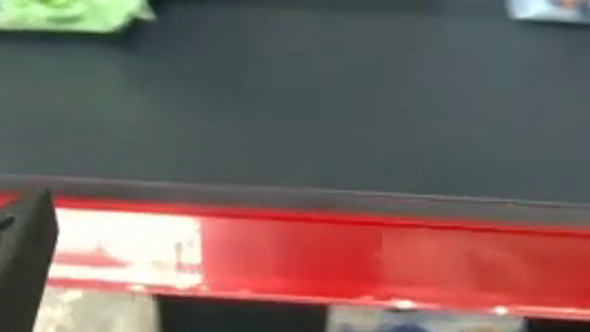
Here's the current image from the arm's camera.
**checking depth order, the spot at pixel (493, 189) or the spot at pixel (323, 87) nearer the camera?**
spot at pixel (493, 189)

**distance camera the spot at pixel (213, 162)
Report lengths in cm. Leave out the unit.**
30.9

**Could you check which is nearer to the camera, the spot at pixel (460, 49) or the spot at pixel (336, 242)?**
spot at pixel (336, 242)

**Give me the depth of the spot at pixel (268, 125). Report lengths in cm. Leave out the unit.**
33.0

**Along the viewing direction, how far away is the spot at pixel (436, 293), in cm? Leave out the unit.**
29.3

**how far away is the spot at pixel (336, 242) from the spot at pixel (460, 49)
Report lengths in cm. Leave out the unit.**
14.2

